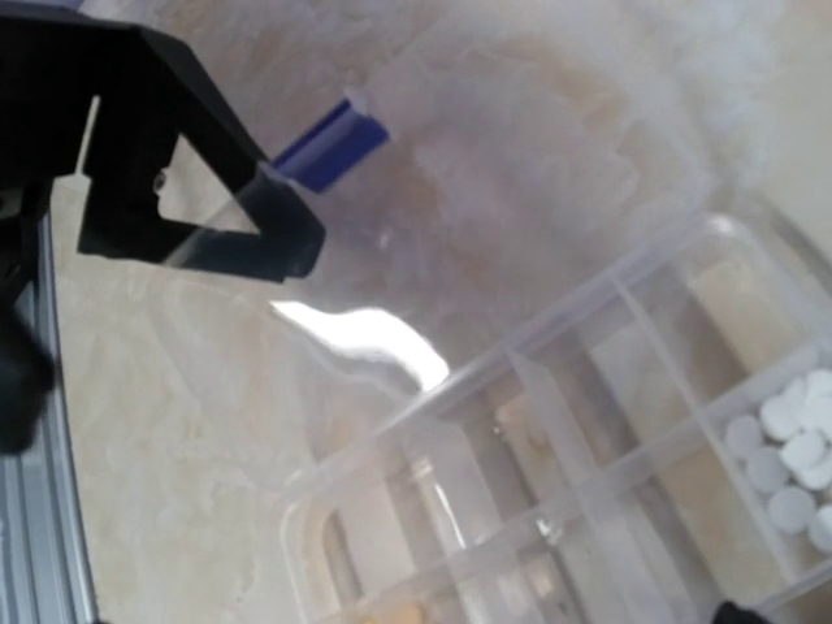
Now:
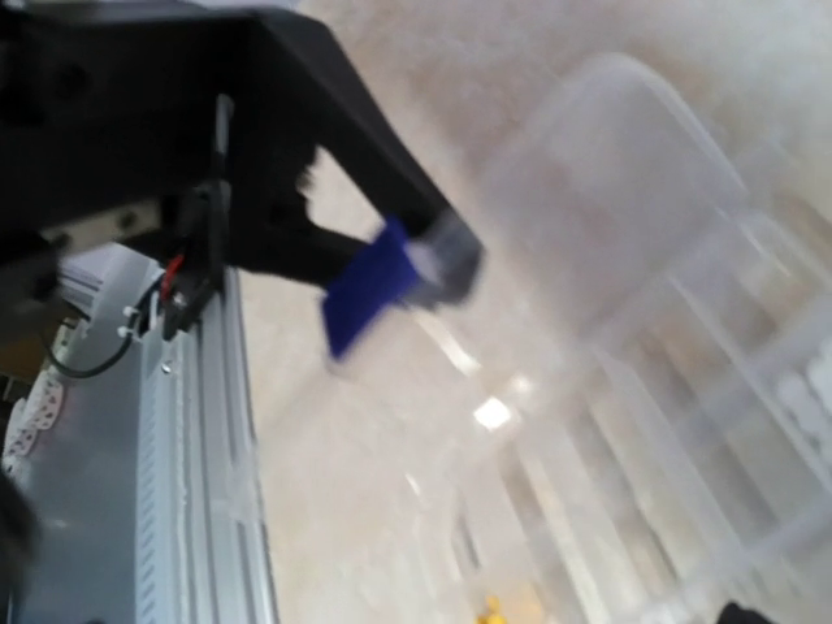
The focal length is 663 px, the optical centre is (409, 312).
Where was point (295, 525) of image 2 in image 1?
[124, 586]
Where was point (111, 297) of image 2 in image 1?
out of view
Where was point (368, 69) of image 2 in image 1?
[205, 28]
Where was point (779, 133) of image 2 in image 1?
[705, 185]
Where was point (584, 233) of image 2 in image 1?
[457, 277]
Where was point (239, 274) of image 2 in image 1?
[54, 263]
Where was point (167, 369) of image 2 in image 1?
out of view
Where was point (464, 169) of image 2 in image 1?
hidden
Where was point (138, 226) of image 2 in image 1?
moved
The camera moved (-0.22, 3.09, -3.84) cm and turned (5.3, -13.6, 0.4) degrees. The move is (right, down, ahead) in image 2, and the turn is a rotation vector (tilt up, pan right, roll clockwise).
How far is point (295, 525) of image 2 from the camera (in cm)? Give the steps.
Match in image 1: (124, 586)
Lens distortion: too large to triangulate
Depth by eye ≈ 25.8 cm
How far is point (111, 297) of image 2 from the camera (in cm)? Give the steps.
Match in image 1: out of view, so can't triangulate
Depth by eye ≈ 67.1 cm
